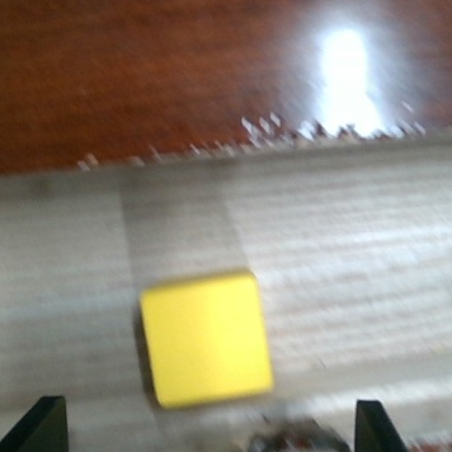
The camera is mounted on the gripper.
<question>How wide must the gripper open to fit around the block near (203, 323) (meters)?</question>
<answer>Best guess: 0.049 meters.</answer>
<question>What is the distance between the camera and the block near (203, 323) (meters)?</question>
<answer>Close to 0.206 meters.</answer>
